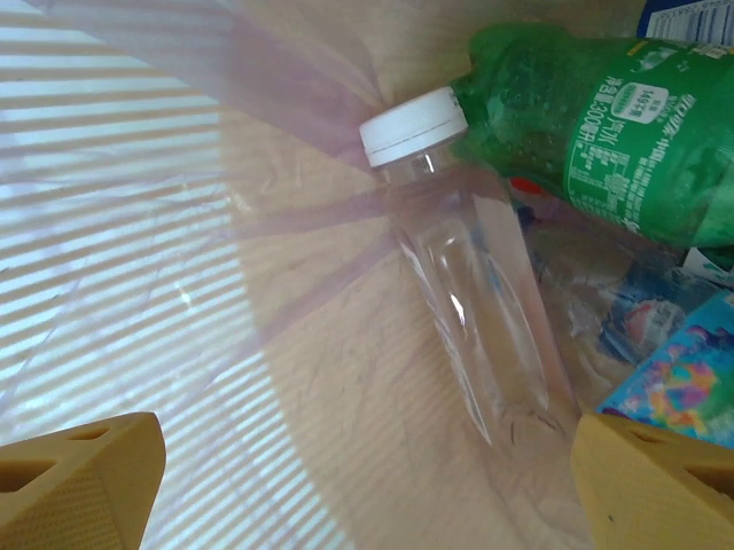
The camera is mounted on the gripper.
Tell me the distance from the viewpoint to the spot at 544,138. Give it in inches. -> 6 inches
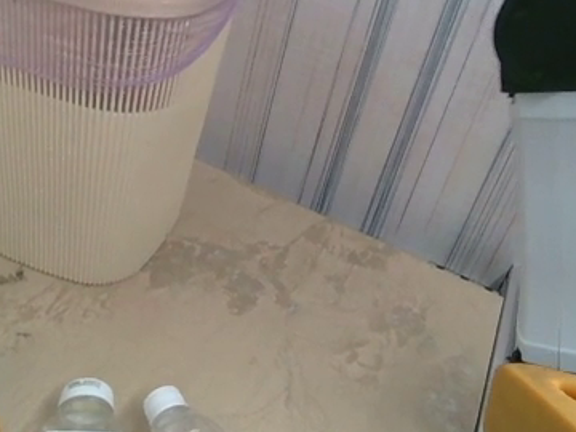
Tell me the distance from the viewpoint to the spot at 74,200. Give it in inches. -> 21 inches
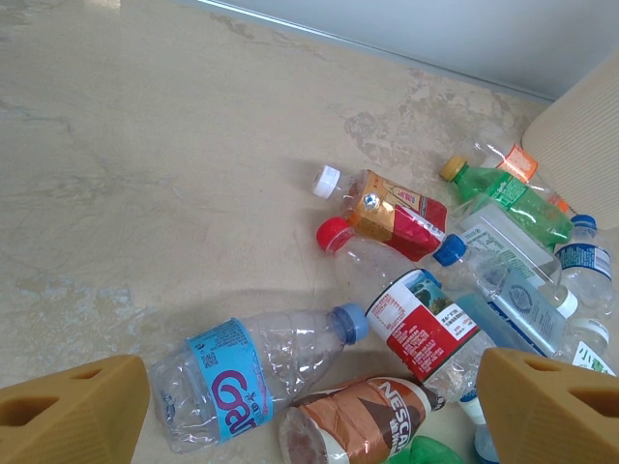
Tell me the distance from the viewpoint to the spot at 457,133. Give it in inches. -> 21 inches
